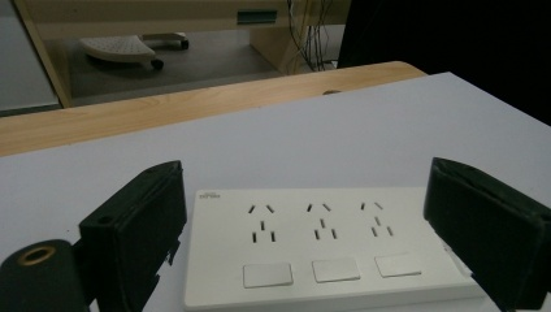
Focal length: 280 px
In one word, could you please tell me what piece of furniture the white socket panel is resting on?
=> Table
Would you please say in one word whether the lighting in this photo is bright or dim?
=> Dim
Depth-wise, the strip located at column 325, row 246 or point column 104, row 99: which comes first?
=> strip located at column 325, row 246
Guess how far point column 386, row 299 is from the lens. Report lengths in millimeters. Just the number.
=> 183
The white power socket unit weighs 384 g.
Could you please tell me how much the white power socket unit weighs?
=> 384 g
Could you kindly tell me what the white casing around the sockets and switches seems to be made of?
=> Hard white plastic
